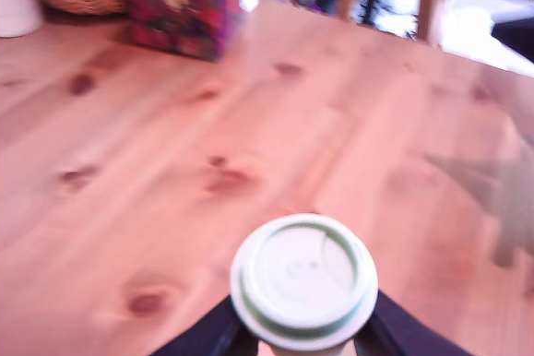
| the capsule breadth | 0.032 m |
